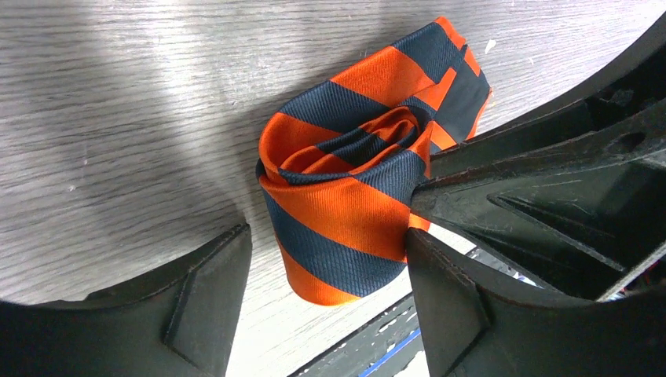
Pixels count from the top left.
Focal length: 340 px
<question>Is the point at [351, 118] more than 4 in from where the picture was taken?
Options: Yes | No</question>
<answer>Yes</answer>
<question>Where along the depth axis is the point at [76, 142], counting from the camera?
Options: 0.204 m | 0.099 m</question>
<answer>0.099 m</answer>
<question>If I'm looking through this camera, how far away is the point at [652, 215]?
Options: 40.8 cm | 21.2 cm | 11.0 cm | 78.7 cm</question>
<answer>11.0 cm</answer>
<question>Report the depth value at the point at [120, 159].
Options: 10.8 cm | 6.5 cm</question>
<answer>10.8 cm</answer>
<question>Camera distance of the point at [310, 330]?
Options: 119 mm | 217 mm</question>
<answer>217 mm</answer>
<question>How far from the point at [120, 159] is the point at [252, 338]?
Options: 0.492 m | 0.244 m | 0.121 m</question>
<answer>0.121 m</answer>
